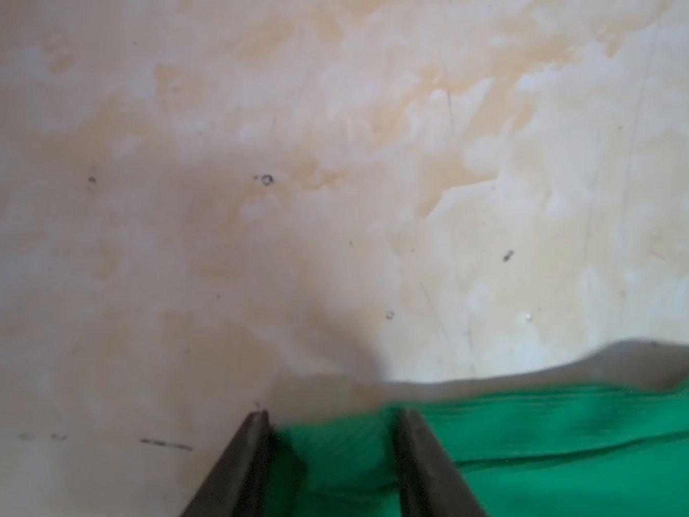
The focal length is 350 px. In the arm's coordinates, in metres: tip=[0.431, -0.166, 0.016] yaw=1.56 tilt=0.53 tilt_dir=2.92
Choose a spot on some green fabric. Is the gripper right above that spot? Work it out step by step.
Green fabric: pixel (595, 465)
Spot straight below the gripper: (325, 429)
Offset right in the picture ≈ 0.082 m
Offset up in the picture ≈ -0.015 m
Picture right, in the arm's axes = (cos(yaw), sin(yaw)) = (cos(1.56), sin(1.56)) = (0.011, 1.000)
Picture up, in the arm's axes = (-sin(yaw), cos(yaw)) = (-1.000, 0.011)
Move = offset right * picture right + offset up * picture up = 0.082 * (0.011, 1.000) + (-0.015) * (-1.000, 0.011) = (0.016, 0.082) m
Goal = tip + move = (0.431, -0.166) + (0.016, 0.082) = (0.447, -0.084) m
Length of the move = sqrt(0.016^2 + 0.082^2) = 0.084 m
Lined up (within 0.02 m)? 0.084 >= 0.02, so no
